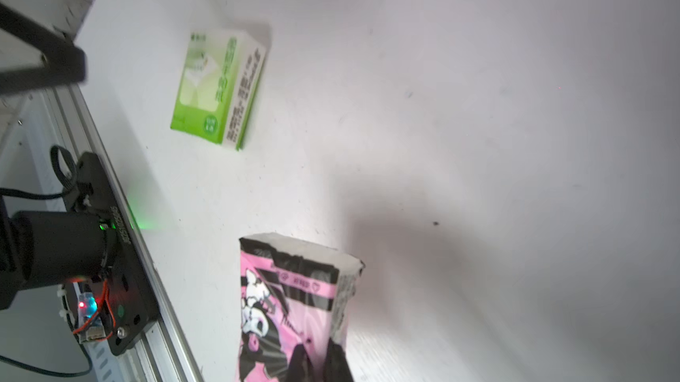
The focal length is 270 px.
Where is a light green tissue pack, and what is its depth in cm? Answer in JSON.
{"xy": [224, 53], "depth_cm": 17.8}
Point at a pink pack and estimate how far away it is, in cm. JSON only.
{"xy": [298, 276], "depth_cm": 9.7}
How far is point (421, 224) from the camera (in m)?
0.145
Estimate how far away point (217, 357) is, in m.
0.204
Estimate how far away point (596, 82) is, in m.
0.116
